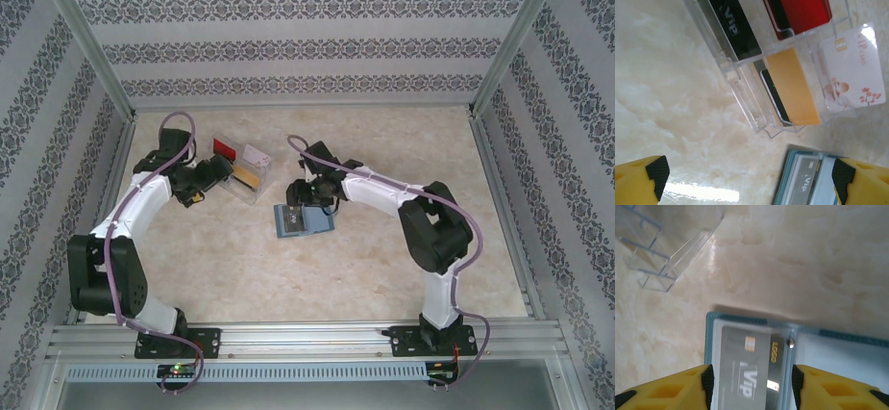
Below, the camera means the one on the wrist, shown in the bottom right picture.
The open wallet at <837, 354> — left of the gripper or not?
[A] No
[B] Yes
[A] No
